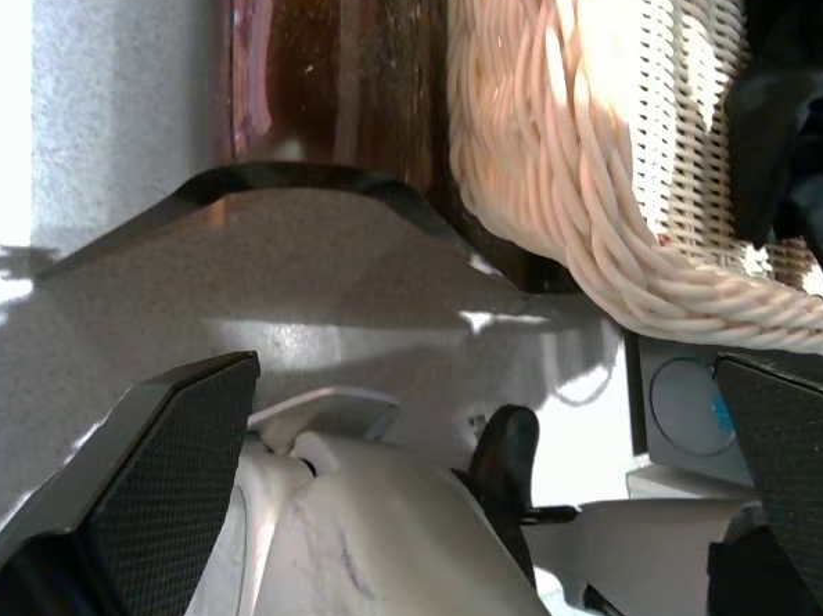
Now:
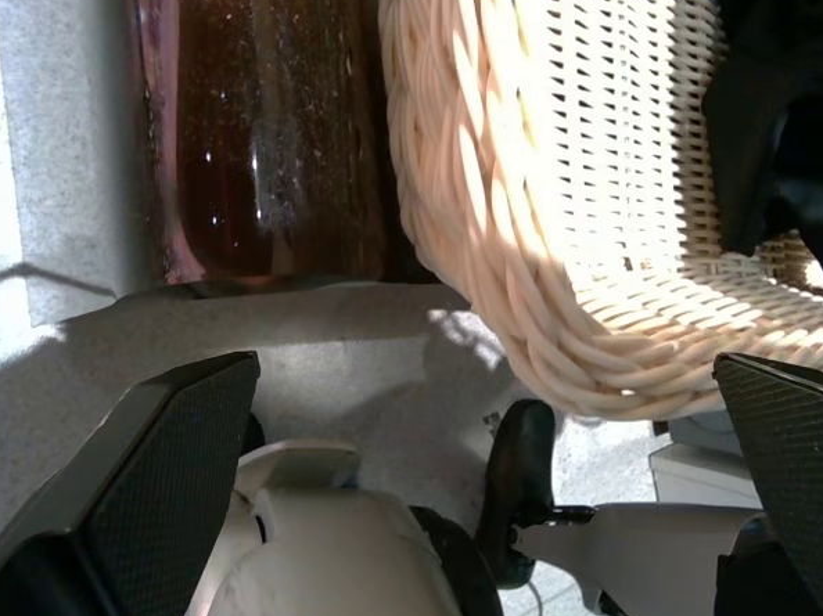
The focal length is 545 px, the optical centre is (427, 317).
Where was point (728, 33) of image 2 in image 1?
[752, 43]
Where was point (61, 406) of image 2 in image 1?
[51, 358]
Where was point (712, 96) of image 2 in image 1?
[735, 96]
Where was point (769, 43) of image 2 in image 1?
[792, 52]
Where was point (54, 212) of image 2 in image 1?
[67, 164]
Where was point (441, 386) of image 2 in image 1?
[430, 383]
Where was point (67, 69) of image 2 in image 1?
[97, 27]
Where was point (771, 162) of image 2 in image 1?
[787, 158]
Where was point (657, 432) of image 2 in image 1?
[636, 452]
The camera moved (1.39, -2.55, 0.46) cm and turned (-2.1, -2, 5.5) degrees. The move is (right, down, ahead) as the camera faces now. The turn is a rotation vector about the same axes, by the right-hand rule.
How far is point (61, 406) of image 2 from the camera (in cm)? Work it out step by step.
Match in image 1: (51, 358)
Lens distortion: small
With the camera's turn undone = (51, 358) rotated by (2.1, 2, -5.5) degrees = (84, 371)
Disparity in y = 371 - 406 = -35 px
Pixels from centre = 371 - 317 = 54 px
Depth = (focal length × move down - pixels from centre × move ahead) / disparity = (545 × (-2.55) - 54 × 0.46) / (-35) = (-1389.75 - 24.84) / (-35) = -1414.59 / (-35) = 40.4 cm
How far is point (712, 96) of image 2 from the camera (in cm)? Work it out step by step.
Match in image 1: (735, 96)
Lens distortion: small
With the camera's turn undone = (735, 96) rotated by (2.1, 2, -5.5) degrees = (741, 37)
Disparity in y = 37 - 96 = -59 px
Pixels from centre = 37 - 317 = -280 px
Depth = (focal length × move down - pixels from centre × move ahead) / disparity = (545 × (-2.55) - (-280) × 0.46) / (-59) = (-1389.75 - (-128.8)) / (-59) = -1260.95 / (-59) = 21.4 cm
